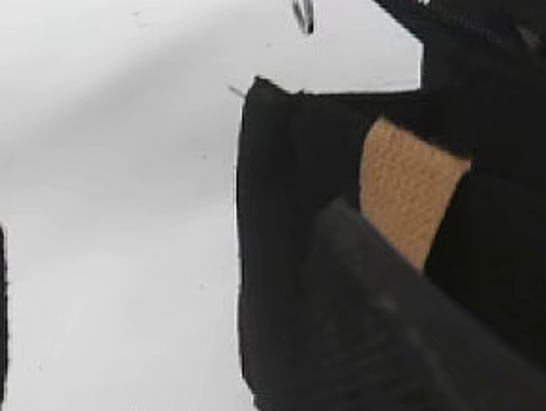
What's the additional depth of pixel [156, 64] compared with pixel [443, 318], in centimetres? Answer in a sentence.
The distance from the camera to pixel [156, 64] exceeds that to pixel [443, 318] by 38.2 cm.
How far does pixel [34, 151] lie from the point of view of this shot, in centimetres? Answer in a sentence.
The camera sees pixel [34, 151] at a depth of 46.3 cm.
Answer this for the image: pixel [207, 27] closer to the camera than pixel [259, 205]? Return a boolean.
false
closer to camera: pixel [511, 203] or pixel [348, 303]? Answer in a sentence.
Of pixel [511, 203] and pixel [348, 303], the camera is closer to pixel [348, 303].
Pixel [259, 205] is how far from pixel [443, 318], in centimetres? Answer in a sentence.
A string stretched from pixel [443, 318] to pixel [259, 205] would measure 18.5 cm.
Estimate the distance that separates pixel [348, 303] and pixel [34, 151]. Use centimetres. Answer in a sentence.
Pixel [34, 151] lies at a distance from pixel [348, 303] of about 38.5 cm.
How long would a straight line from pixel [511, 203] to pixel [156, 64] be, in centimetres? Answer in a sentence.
The real-world distance between pixel [511, 203] and pixel [156, 64] is approximately 28.9 cm.
